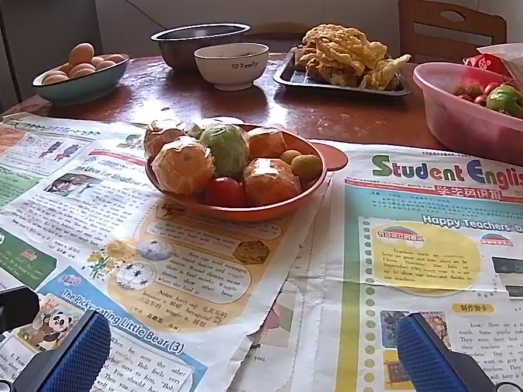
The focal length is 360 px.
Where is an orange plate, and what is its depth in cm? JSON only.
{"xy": [304, 198], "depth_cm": 25.2}
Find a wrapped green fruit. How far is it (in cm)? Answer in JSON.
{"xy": [223, 149], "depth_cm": 27.2}
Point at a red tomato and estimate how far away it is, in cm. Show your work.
Position in the image: (229, 190)
Opposite edges: (205, 192), (244, 192)
Apparent span = 244 - 205 = 39 px
Actual span: about 2.8 cm
Distance = focal length * actual span / apparent span = 360 * 2.8 / 39 = 25.8 cm
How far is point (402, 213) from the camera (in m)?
0.272
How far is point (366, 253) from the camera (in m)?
0.238
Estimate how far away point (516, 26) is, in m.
0.831
